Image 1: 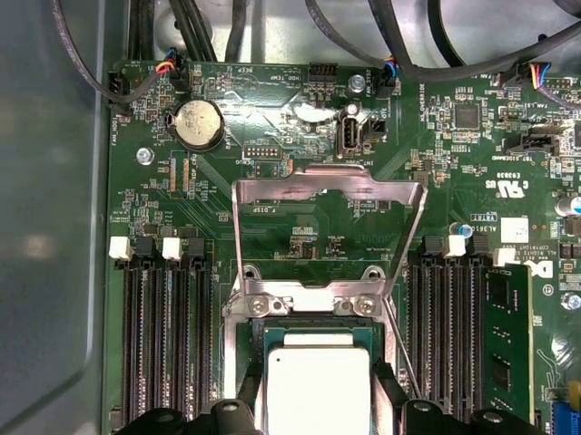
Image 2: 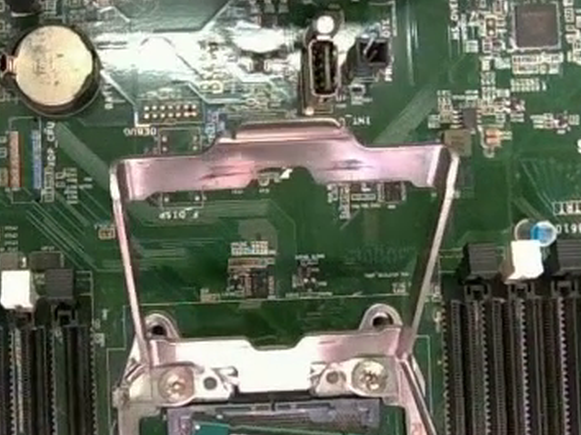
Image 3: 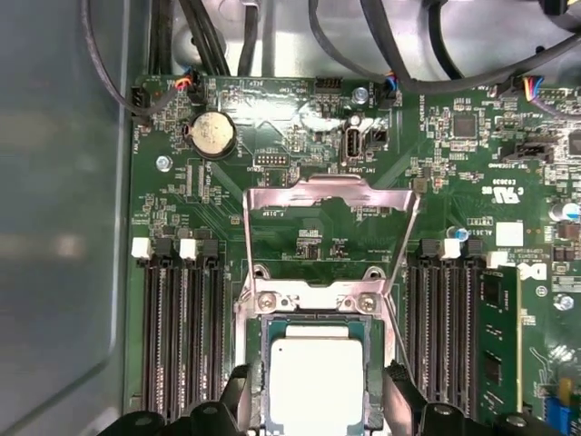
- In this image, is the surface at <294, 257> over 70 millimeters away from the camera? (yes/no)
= Yes.
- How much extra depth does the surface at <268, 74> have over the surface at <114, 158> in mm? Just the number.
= 27
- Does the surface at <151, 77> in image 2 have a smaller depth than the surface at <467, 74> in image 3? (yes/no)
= Yes.
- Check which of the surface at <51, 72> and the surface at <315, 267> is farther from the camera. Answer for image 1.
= surface at <315, 267>
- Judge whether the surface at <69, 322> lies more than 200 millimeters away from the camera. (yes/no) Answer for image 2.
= No.
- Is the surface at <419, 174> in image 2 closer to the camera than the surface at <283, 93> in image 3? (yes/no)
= Yes.
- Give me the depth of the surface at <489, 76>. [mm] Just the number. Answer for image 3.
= 168
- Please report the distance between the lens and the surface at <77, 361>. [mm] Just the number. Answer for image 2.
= 153
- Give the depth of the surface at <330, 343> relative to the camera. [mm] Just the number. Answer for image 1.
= 144
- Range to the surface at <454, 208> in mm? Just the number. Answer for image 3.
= 174
